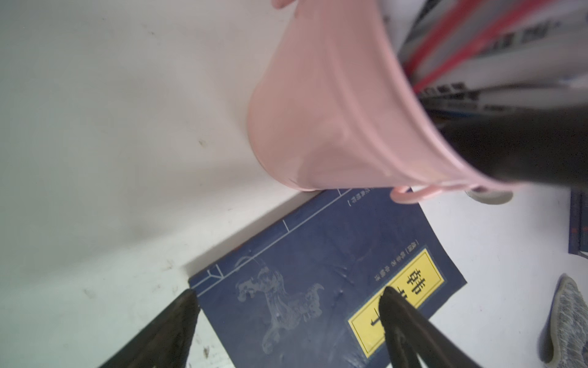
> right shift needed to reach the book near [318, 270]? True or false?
true
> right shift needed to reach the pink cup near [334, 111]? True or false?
true
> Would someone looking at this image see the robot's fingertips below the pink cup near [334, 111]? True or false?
true
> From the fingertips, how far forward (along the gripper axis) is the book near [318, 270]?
44 millimeters
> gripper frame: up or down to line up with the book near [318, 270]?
down
